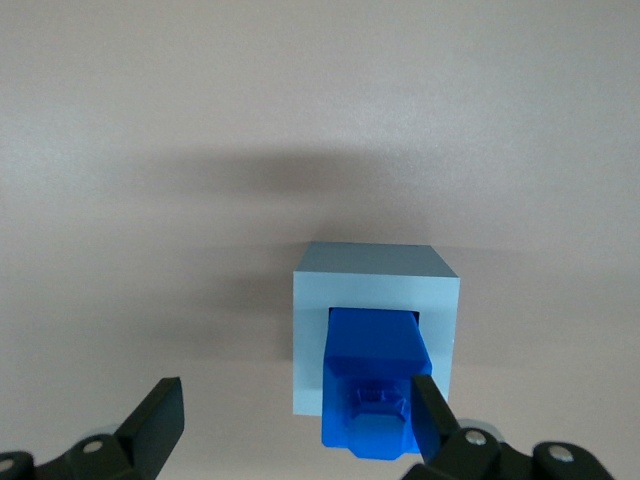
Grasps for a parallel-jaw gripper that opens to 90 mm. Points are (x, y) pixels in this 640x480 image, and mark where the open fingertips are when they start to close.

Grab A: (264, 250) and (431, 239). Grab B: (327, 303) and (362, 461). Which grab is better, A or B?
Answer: B

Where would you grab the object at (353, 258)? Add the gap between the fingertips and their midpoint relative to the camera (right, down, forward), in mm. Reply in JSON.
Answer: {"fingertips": [[286, 375], [443, 389]], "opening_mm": 74, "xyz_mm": [19, 67, 180]}

